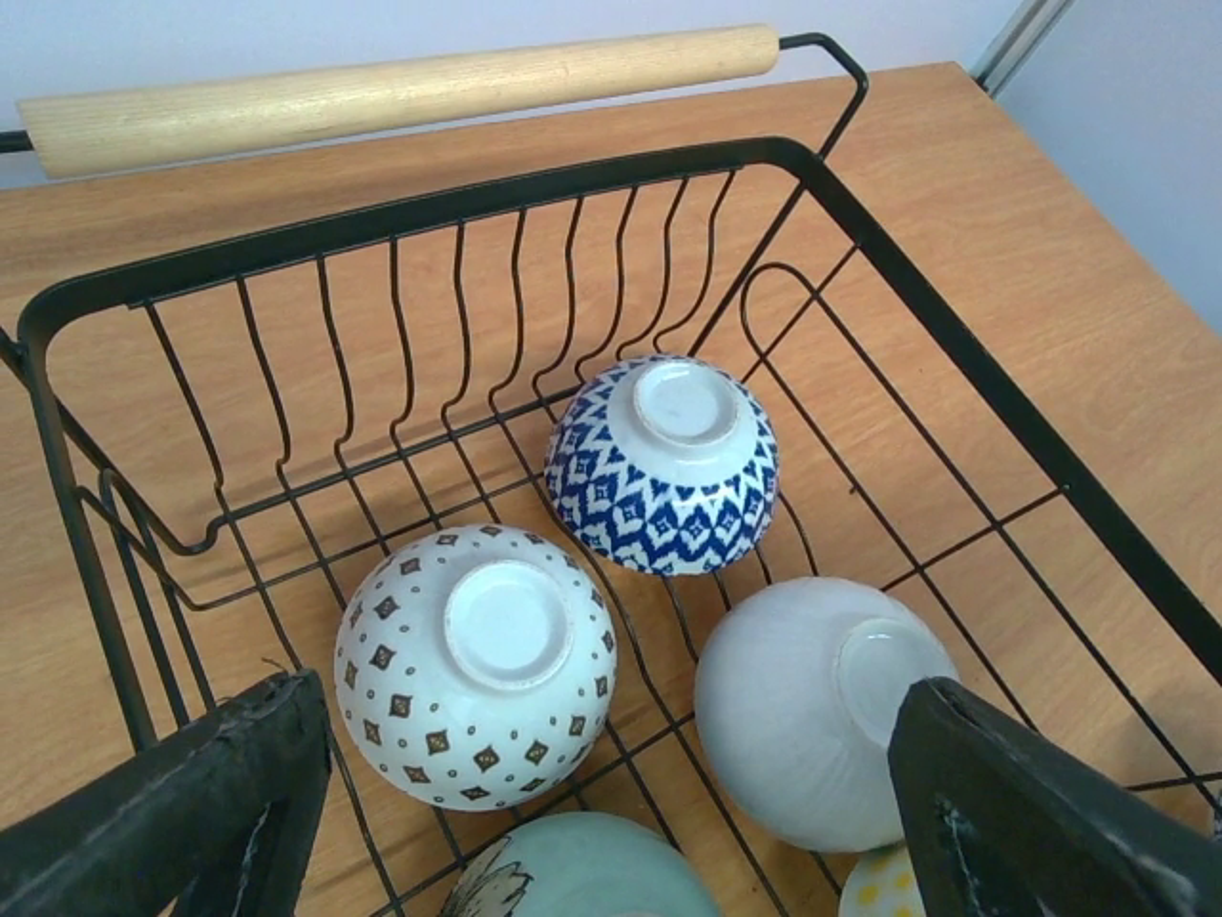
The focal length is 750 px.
Pulling the plain white bowl at x=808, y=669 to centre it in the picture: is the leading edge its left or right side?
Left.

If the robot turned its wrist camera as little as possible so that the plain white bowl at x=808, y=669 ended up dead centre, would it turn left or right?
Right.

